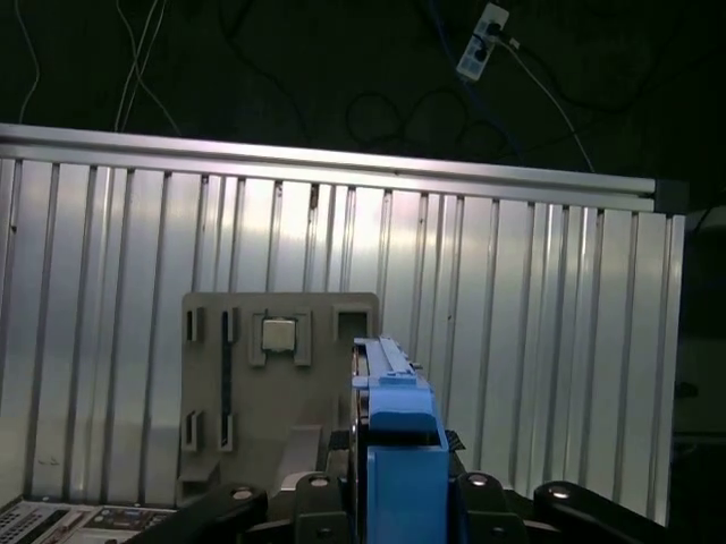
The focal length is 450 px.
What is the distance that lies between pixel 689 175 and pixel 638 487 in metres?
1.255

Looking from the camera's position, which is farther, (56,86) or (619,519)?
(56,86)

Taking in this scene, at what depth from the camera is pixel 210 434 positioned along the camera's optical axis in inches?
18.33

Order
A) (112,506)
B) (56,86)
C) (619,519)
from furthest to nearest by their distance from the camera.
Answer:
1. (56,86)
2. (112,506)
3. (619,519)

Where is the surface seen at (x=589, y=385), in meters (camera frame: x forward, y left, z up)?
(0.499, -0.255, -0.120)

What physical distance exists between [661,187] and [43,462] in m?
0.738

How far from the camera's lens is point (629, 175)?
1369 millimetres

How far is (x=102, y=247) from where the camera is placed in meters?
0.480

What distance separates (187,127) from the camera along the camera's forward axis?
1.314 m

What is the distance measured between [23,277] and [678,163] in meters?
1.655

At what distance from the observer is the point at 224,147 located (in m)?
0.484

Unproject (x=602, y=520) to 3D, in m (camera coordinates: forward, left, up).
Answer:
(0.100, -0.055, -0.055)

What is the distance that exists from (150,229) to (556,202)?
1.461 feet

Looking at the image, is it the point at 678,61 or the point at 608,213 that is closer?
the point at 608,213

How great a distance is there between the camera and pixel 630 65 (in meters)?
1.377

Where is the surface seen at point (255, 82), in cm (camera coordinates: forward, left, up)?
(132.2, 31.2, 58.2)

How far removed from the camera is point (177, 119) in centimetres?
131.4

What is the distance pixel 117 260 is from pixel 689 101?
1.654m

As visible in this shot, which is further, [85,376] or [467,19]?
[467,19]

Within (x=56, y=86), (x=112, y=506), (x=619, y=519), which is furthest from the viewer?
(x=56, y=86)

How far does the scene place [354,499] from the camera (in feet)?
0.396

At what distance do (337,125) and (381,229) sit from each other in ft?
3.053

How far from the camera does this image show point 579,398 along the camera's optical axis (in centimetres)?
49.5
